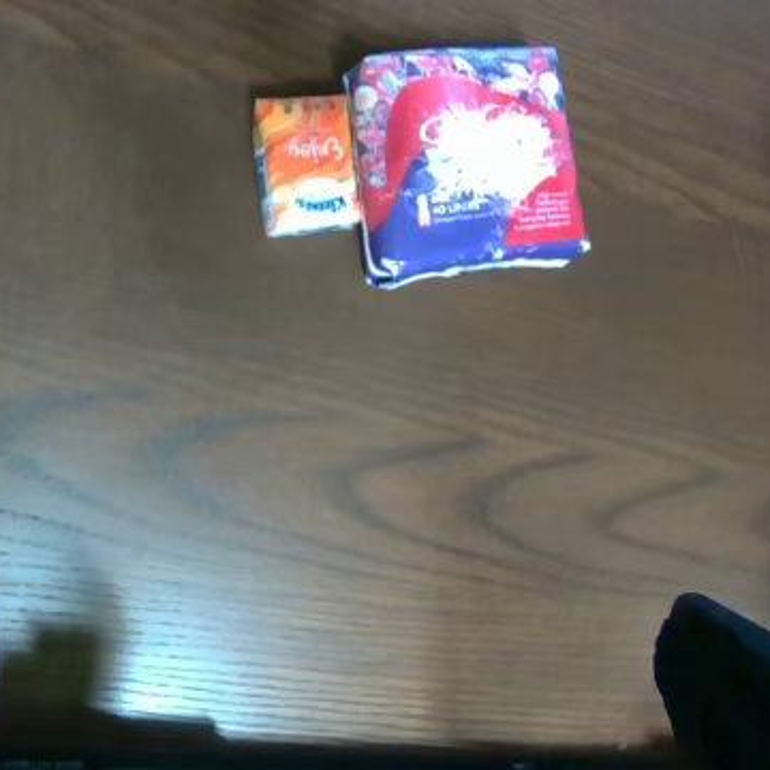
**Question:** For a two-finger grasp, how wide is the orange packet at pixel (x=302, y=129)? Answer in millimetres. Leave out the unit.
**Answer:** 54

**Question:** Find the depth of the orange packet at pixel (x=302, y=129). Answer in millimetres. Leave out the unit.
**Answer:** 389

